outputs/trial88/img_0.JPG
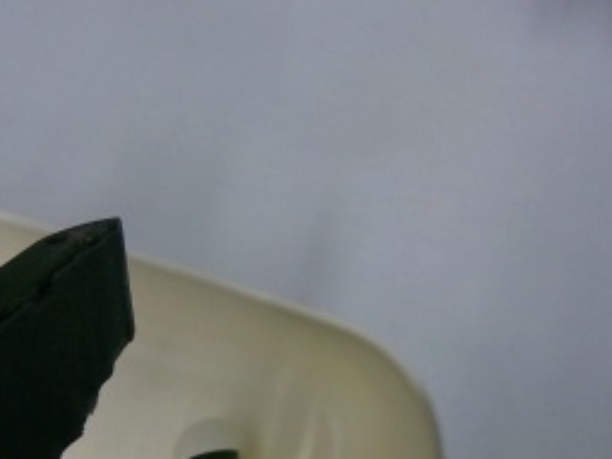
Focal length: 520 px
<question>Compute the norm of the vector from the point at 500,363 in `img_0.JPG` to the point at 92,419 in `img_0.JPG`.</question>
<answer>about 21.4 centimetres</answer>
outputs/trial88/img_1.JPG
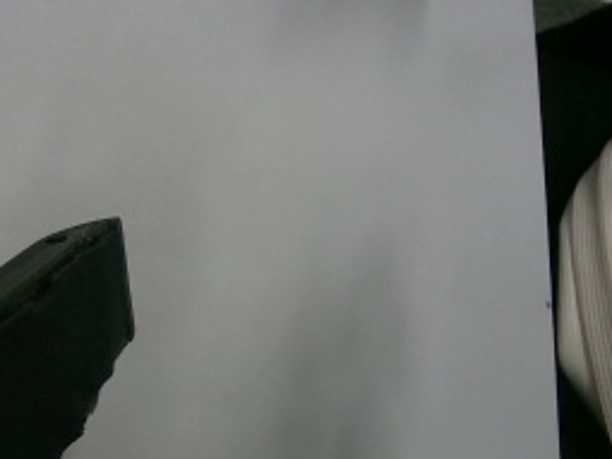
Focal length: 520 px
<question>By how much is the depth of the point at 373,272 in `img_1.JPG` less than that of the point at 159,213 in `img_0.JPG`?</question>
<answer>11.5 centimetres</answer>
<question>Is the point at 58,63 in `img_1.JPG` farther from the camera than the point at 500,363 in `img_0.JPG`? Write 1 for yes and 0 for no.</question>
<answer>0</answer>
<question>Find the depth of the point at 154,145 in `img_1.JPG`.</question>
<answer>about 20.2 centimetres</answer>
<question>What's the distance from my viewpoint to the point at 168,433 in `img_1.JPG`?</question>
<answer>about 16.3 centimetres</answer>
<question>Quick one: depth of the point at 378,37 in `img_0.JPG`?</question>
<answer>about 34.3 centimetres</answer>
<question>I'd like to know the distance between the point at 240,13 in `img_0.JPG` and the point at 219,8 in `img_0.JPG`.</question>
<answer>about 1.5 centimetres</answer>
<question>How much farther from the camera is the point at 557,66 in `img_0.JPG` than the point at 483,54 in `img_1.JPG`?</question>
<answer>9.7 centimetres</answer>
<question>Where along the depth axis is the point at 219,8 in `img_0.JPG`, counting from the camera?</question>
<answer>about 35.1 centimetres</answer>
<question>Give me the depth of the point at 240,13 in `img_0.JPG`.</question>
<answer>about 34.9 centimetres</answer>
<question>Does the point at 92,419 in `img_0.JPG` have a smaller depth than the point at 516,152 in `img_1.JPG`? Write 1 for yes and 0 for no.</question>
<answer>0</answer>
